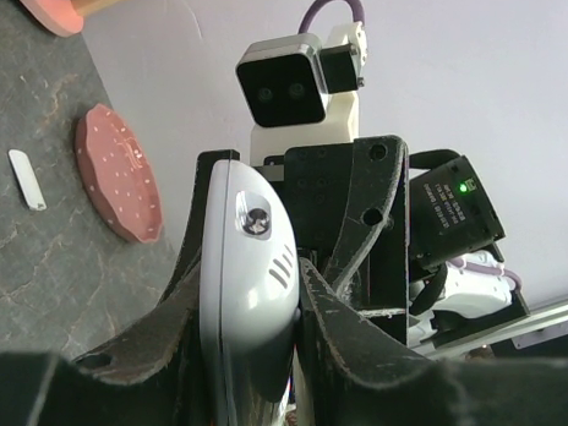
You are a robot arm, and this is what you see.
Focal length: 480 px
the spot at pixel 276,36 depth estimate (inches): 29
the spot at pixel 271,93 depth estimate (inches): 10
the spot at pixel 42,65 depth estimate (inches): 22
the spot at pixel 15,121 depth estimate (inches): 18
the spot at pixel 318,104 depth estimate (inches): 10
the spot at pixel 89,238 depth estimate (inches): 21
